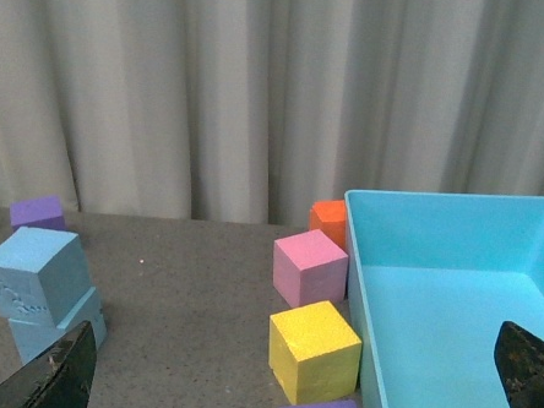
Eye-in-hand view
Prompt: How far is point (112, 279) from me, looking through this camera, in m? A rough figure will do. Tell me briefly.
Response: Measured from the camera, point (112, 279) is 0.57m away.

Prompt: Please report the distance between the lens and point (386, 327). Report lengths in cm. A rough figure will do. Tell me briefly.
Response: The camera sees point (386, 327) at a depth of 51cm.

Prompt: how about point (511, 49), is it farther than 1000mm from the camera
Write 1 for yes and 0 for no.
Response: 0

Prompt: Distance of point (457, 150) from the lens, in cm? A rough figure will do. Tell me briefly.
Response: From the viewpoint of this photo, point (457, 150) is 66cm away.

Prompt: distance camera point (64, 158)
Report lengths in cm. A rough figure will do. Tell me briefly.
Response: Point (64, 158) has a depth from the camera of 68cm.

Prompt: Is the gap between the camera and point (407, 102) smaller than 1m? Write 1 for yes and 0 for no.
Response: 1

